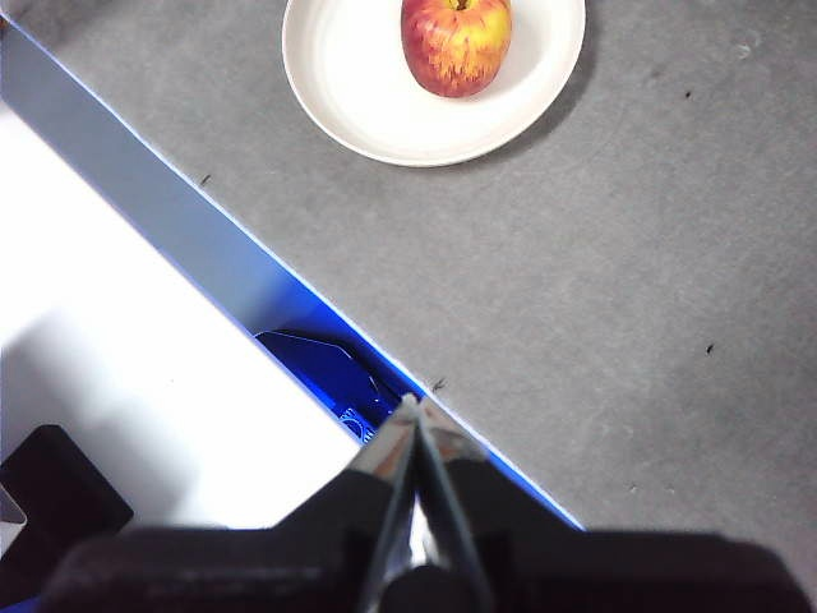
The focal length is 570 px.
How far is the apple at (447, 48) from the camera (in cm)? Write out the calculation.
Actual size ~ 6.3 cm
Edge pixels: (404, 48), (507, 48)
Size in pixels = 507 - 404 = 103 px
Depth = focal length * actual size / size in pixels = 570 * 6.3 / 103 = 34.9 cm
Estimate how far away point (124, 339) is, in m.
0.385
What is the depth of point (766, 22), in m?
0.378
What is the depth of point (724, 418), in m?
0.333
